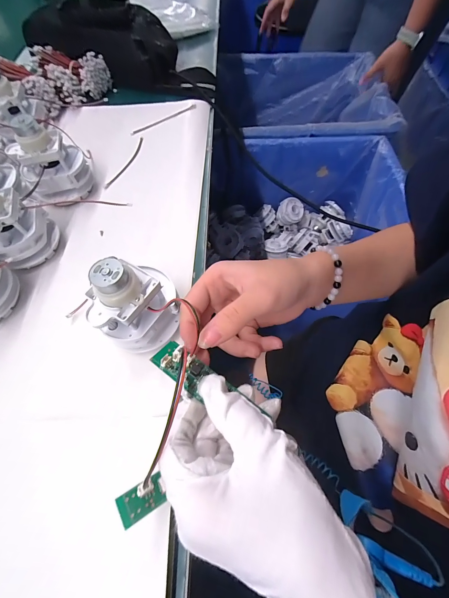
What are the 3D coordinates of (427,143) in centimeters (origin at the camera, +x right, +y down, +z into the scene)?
(101.7, -77.9, 135.3)

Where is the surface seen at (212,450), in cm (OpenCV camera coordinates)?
(-0.7, 8.7, 15.4)

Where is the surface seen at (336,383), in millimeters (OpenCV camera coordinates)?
(127, 96, 307)

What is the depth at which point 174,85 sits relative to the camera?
44.4 centimetres

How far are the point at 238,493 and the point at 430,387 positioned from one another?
168 mm

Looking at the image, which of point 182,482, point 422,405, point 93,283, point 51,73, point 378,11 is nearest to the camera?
point 182,482

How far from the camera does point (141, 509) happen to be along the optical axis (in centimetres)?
15.9

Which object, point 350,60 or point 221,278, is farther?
point 350,60

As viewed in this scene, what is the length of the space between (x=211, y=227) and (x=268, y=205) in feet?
0.599

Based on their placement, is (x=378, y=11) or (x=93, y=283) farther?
(x=378, y=11)

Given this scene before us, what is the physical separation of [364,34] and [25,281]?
1253 millimetres

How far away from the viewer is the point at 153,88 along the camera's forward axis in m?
0.445

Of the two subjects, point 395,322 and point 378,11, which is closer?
point 395,322

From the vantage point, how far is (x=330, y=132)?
65.9 cm

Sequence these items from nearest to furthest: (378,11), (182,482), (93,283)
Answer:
(182,482) → (93,283) → (378,11)

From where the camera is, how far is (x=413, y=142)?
137.9 centimetres

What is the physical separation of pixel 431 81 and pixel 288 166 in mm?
1268

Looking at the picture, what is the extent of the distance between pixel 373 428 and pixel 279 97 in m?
1.083

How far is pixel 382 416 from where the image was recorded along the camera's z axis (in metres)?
0.283

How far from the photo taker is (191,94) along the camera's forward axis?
0.435m

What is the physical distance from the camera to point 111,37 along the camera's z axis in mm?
418

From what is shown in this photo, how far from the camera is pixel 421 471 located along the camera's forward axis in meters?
0.207

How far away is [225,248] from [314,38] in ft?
3.184
